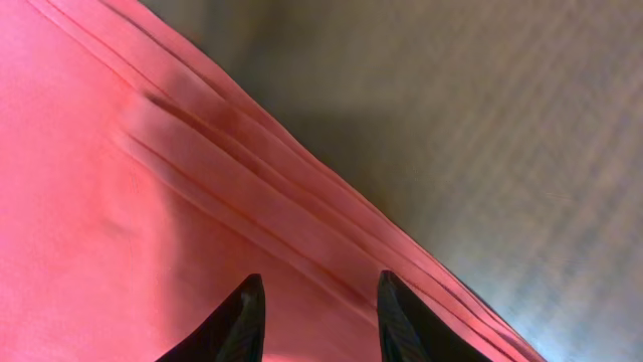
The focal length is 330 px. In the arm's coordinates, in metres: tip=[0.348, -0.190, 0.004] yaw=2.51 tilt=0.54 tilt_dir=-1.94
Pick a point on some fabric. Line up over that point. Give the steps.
Fabric: at (168, 197)
Spot straight below the gripper: (324, 288)
Error right in the picture ≈ -0.055 m
Error up in the picture ≈ 0.030 m
Picture right, in the arm's axes = (cos(yaw), sin(yaw)) = (cos(2.51), sin(2.51)) = (-0.807, 0.590)
Picture up, in the arm's axes = (-sin(yaw), cos(yaw)) = (-0.590, -0.807)
Move = error right × picture right + error up × picture up = -0.055 × (-0.807, 0.590) + 0.030 × (-0.590, -0.807) = (0.027, -0.057) m
Goal = tip + move = (0.348, -0.190) + (0.027, -0.057) = (0.375, -0.247) m
Length of the move = √(0.027² + (-0.057)²) = 0.063 m
Lined up before the move (within 0.02 m)? 0.063 ≥ 0.02, so no
